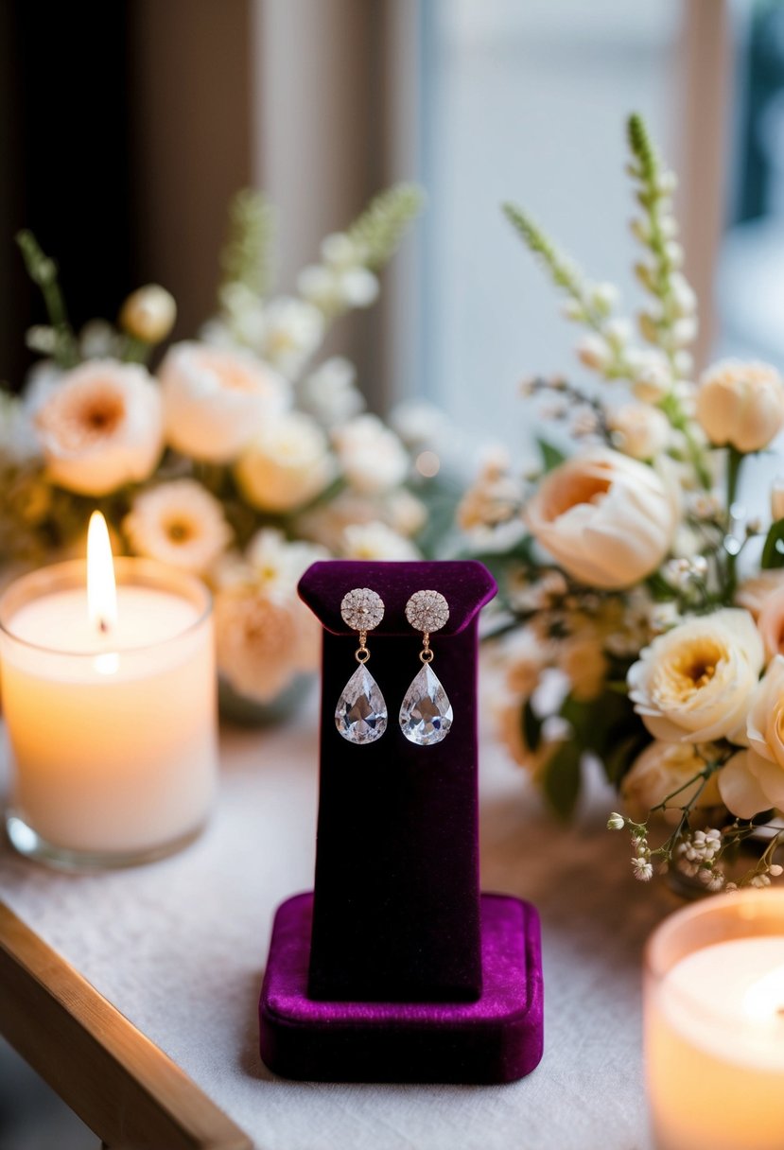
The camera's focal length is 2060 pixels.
Straight-line distance, pixel (579, 665) to the magenta velvet base at (409, 1026): 12.1 cm.
The camera depth at the teardrop crystal at (426, 709) is 46.2 cm.
From the lens, pixel (78, 690) is about 53.2 cm away.
The magenta velvet base has a depth from the camera of 46.9 cm.
The estimated depth of the dark purple velvet stand at (403, 874) from the camera is 47.3 cm.
